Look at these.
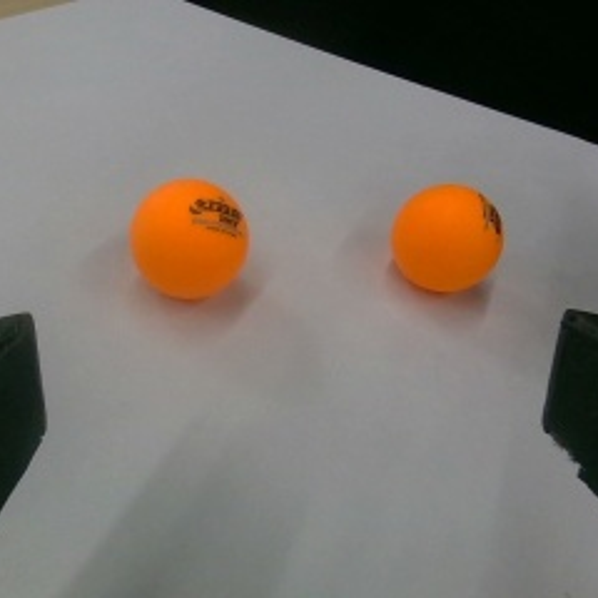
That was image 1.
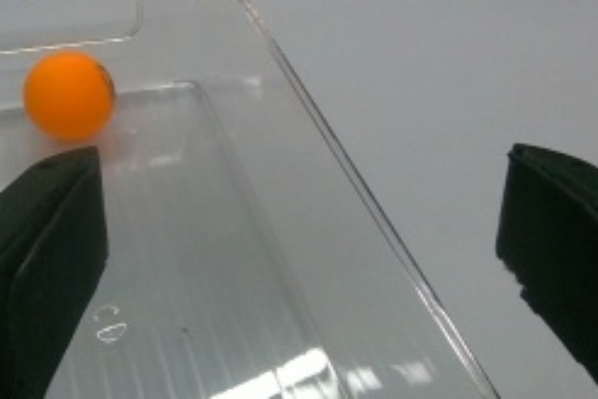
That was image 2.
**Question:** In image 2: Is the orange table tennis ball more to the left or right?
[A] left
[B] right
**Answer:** A

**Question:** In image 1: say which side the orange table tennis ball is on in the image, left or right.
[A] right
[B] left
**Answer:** B

